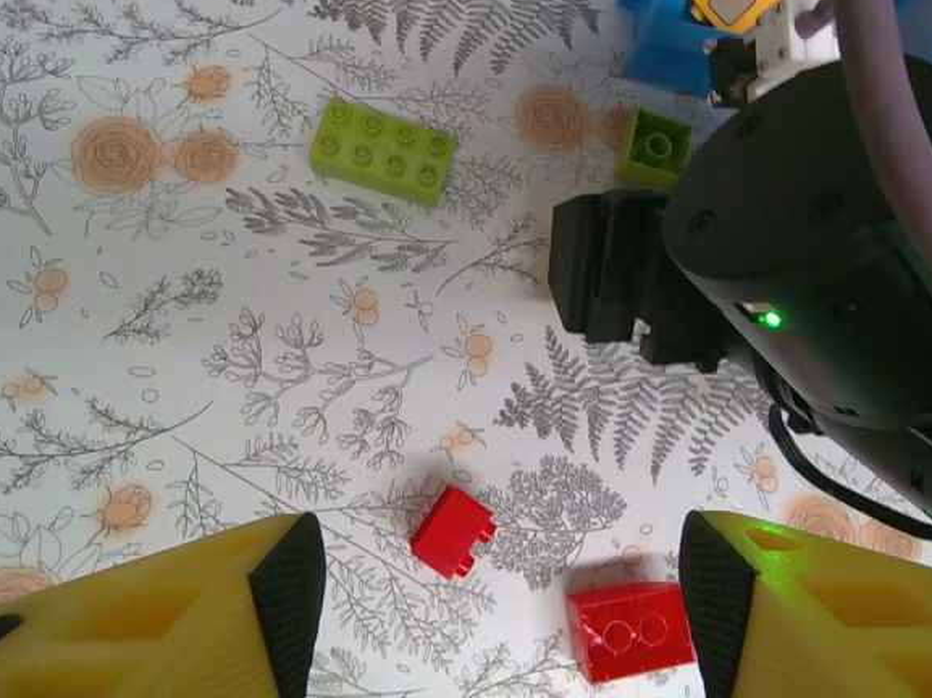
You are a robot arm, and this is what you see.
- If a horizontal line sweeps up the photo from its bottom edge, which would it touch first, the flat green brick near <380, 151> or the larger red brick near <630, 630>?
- The larger red brick.
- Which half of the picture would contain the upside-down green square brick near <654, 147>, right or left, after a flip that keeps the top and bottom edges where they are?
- Left.
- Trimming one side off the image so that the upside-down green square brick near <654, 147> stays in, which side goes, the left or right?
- Left.
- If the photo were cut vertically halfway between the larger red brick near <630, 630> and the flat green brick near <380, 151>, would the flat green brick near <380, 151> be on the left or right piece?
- Left.
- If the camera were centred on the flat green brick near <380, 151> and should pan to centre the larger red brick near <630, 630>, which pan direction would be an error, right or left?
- Left.
